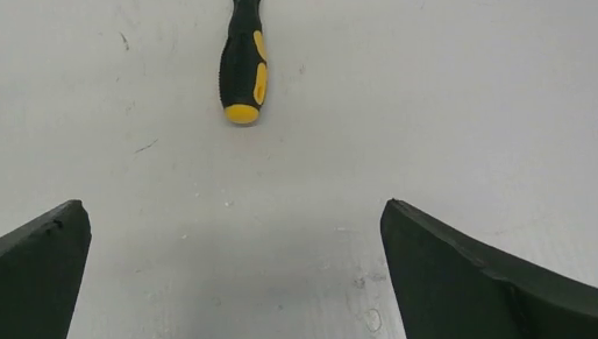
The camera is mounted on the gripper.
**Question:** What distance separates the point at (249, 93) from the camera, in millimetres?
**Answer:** Approximately 258 mm

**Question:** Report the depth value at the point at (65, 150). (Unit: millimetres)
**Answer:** Approximately 266 mm

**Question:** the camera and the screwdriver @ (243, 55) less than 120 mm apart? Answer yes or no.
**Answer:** No

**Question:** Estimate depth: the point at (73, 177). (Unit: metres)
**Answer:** Approximately 0.262 m

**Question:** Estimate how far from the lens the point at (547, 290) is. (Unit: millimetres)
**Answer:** Approximately 88 mm

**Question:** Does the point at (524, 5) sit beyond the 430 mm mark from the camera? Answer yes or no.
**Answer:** No

